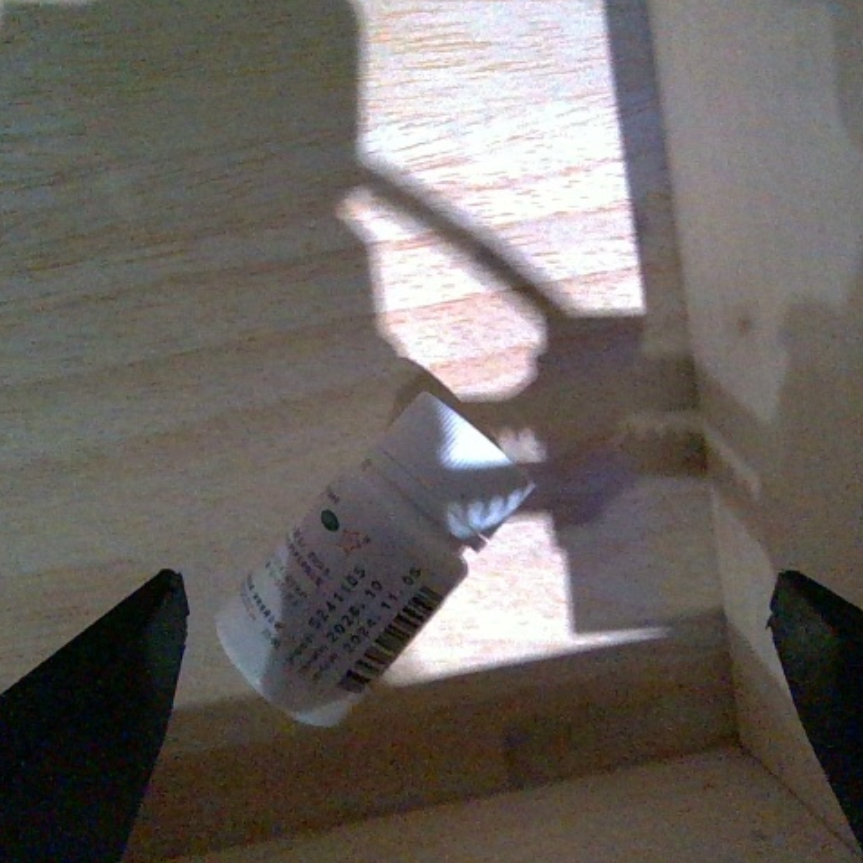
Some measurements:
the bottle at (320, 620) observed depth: 11 cm
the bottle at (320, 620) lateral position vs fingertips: Left by 2 cm
